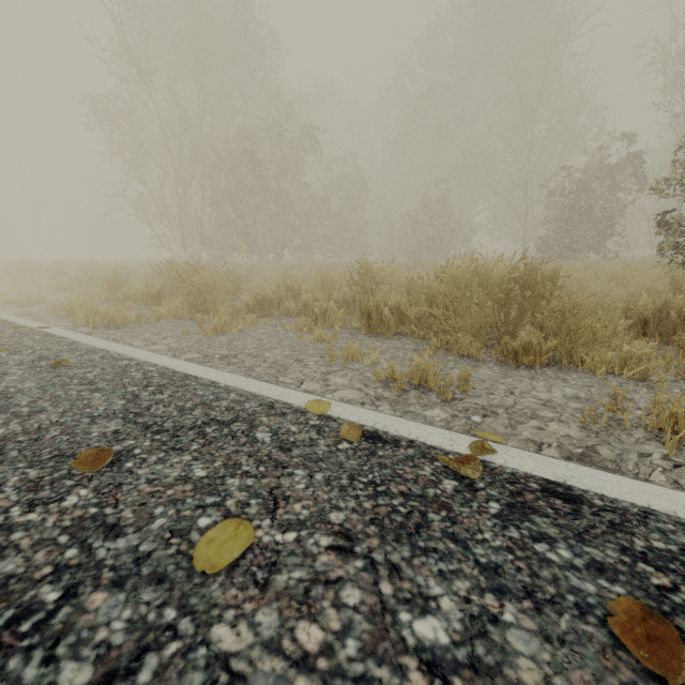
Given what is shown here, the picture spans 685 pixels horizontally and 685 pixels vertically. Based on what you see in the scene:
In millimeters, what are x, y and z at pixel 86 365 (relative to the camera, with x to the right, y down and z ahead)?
(-1541, 138, 2059)

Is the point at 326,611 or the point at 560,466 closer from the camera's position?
the point at 326,611

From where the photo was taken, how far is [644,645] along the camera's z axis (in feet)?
1.78

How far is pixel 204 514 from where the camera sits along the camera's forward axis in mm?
833

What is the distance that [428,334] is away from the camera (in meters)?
3.29

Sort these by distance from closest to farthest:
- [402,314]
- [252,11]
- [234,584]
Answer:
[234,584] < [402,314] < [252,11]

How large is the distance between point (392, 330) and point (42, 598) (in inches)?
118

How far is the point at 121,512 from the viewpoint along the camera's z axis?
0.83m

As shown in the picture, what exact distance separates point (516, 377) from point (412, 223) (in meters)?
17.9

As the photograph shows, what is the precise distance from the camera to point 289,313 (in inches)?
191

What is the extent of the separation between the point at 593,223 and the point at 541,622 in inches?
683

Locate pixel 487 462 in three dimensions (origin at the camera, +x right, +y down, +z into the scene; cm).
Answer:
(46, 39, 110)

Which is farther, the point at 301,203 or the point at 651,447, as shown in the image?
the point at 301,203

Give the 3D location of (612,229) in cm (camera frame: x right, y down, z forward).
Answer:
(1059, -443, 1342)

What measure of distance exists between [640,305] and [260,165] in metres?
15.4

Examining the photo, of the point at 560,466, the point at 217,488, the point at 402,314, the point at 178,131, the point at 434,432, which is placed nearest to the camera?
the point at 217,488

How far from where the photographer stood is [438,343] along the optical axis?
300cm

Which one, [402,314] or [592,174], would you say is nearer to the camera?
[402,314]

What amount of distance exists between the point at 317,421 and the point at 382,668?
0.89m

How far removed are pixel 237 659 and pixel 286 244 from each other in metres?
16.7

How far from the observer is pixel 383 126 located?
26.0 metres

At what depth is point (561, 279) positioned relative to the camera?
4699 millimetres

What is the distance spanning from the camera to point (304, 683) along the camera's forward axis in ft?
1.63
